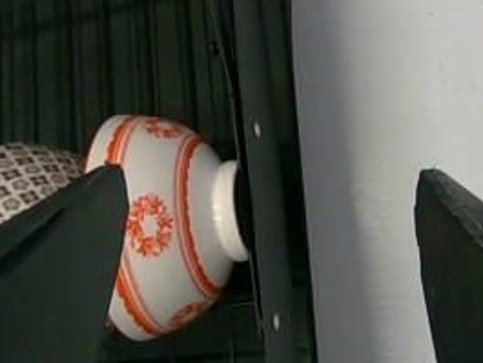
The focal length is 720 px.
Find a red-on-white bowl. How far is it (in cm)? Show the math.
Position in the image: (168, 228)
Edges: (153, 117), (186, 325)
Size in the image = √((186 − 153)² + (325 − 117)²) = 211 px
Physical size ≈ 10.2 cm
Distance = focal length × physical size ÷ size in the image = 720 × 10.2 ÷ 211 = 34.8 cm
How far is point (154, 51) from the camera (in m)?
0.469
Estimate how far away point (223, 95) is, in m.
0.447
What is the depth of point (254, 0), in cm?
41.1
